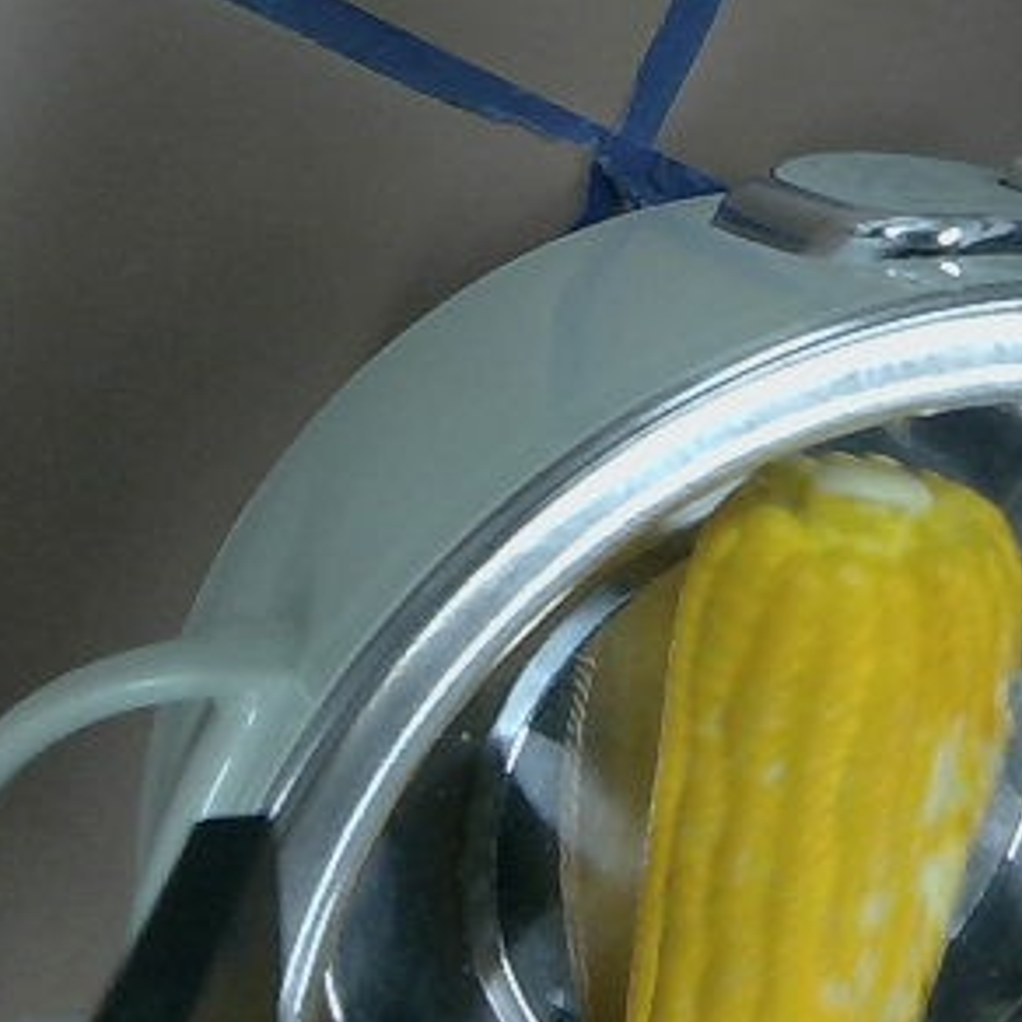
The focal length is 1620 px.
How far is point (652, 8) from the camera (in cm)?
33.3
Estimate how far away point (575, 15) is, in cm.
32.9
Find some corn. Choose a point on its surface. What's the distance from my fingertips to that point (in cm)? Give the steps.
Where the fingertips would meet: at (709, 864), depth ≈ 16.0 cm
Corn: at (848, 610), depth ≈ 24.3 cm
Ahead = object depth − fingertip depth = 24.3 − 16.0 = 8.3 cm
Right of the fingertips ≈ 2.7 cm
Down from the fingertips ≈ -0.8 cm
Straight-line distance = √(ahead² + right² + down²) = √(8.3² + 2.7² + (-0.8)²) = 8.8 cm
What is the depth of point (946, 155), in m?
0.351
